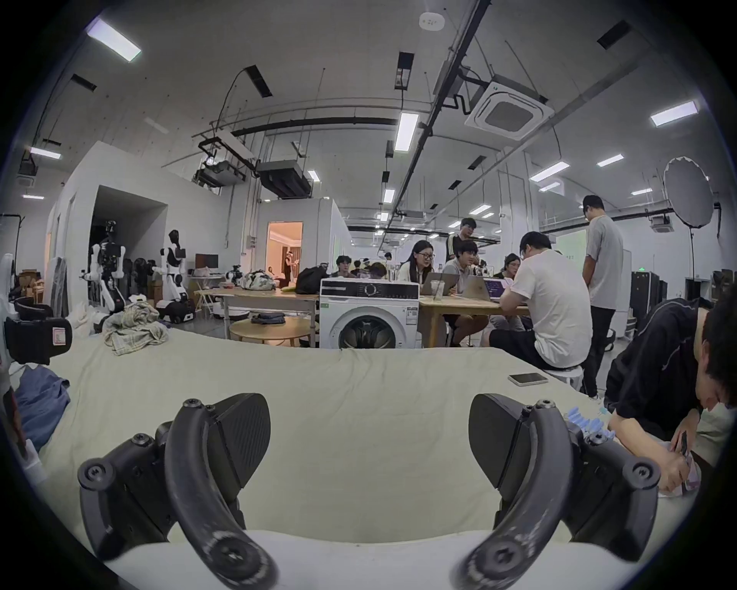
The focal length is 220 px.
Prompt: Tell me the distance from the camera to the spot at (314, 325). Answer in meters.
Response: That's 1.57m.

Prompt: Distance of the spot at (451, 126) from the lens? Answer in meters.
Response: Close to 4.46m.

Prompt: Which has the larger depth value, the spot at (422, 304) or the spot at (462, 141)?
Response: The spot at (462, 141) is deeper.

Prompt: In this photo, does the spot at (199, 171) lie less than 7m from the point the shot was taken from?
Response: yes

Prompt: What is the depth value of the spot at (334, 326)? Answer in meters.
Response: Roughly 1.27m.

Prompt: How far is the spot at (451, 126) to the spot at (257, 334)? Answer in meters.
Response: I'd say 6.48m.

